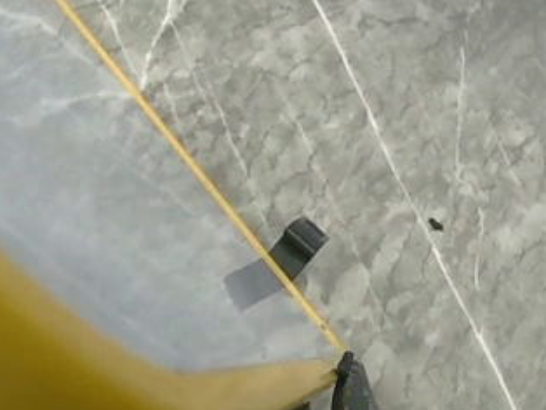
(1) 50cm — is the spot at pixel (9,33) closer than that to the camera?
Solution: Yes.
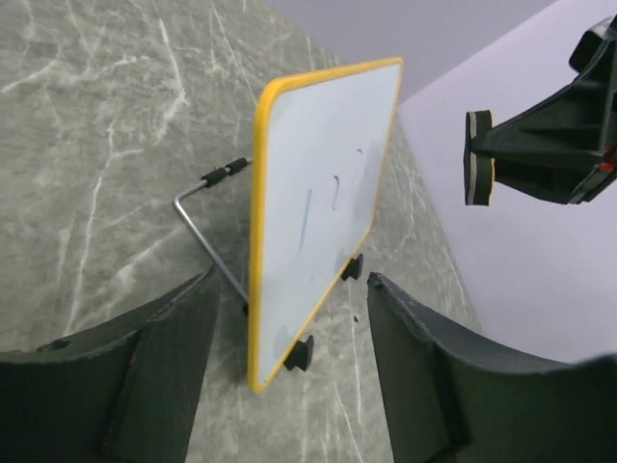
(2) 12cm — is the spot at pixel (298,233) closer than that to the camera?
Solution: No.
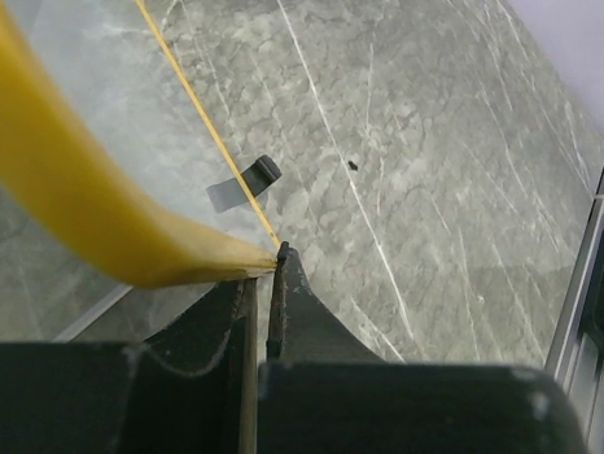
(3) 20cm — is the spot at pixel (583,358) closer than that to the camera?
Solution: No.
